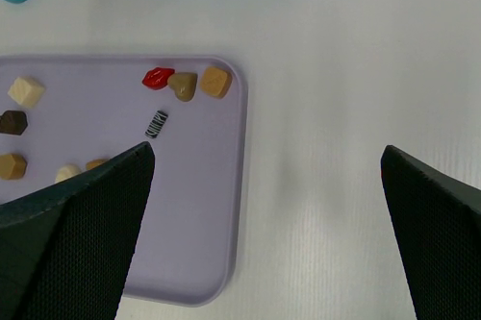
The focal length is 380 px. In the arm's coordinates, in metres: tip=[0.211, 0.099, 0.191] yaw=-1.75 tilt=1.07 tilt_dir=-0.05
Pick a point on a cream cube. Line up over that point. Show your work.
Cream cube: pixel (26, 91)
Where the gripper would land: (319, 165)
Gap right in the image ≈ -0.294 m
Gap up in the image ≈ 0.075 m
Image right, in the arm's axes = (cos(yaw), sin(yaw)) = (cos(-1.75), sin(-1.75)) = (-0.178, -0.984)
Image up, in the arm's axes = (-sin(yaw), cos(yaw)) = (0.984, -0.178)
Move = gap right × image right + gap up × image up = -0.294 × (-0.178, -0.984) + 0.075 × (0.984, -0.178) = (0.126, 0.276) m
New position = tip + move = (0.211, 0.099) + (0.126, 0.276) = (0.337, 0.375) m
Length of the move = √(0.126² + 0.276²) = 0.303 m
Lined up to begin with (within 0.02 m)? 0.303 ≥ 0.02, so no
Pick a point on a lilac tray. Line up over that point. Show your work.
Lilac tray: pixel (94, 110)
Where the gripper would land: (319, 165)
Gap right in the image ≈ -0.223 m
Gap up in the image ≈ 0.055 m
Image right, in the arm's axes = (cos(yaw), sin(yaw)) = (cos(-1.75), sin(-1.75)) = (-0.178, -0.984)
Image up, in the arm's axes = (-sin(yaw), cos(yaw)) = (0.984, -0.178)
Move = gap right × image right + gap up × image up = -0.223 × (-0.178, -0.984) + 0.055 × (0.984, -0.178) = (0.094, 0.210) m
New position = tip + move = (0.211, 0.099) + (0.094, 0.210) = (0.305, 0.309) m
Length of the move = √(0.094² + 0.210²) = 0.230 m
Lined up to begin with (within 0.02 m)? 0.230 ≥ 0.02, so no
